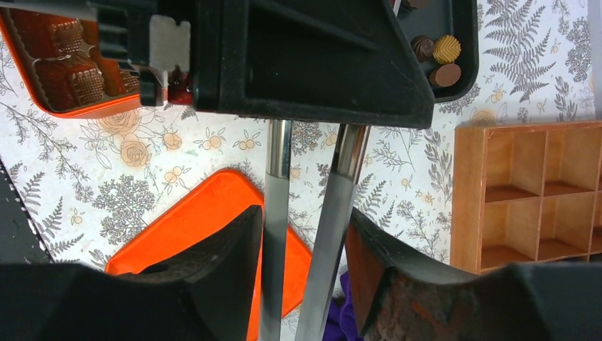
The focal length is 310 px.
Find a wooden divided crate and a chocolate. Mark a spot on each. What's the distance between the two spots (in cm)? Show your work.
Wooden divided crate: at (527, 209), depth ≈ 38.8 cm
Chocolate: at (423, 44), depth ≈ 34.0 cm
Difference across the image ≈ 24.4 cm
Depth difference = 38.8 − 34.0 = 4.8 cm
Straight-line distance = √(difference across the image² + depth difference²) = √(24.4² + 4.8²) = 24.9 cm
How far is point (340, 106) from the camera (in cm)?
9.2
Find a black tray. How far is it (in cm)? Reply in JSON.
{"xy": [448, 15], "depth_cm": 35.9}
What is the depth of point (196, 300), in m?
0.06
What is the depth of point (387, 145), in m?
0.37
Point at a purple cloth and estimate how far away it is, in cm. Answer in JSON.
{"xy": [343, 310], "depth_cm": 36.3}
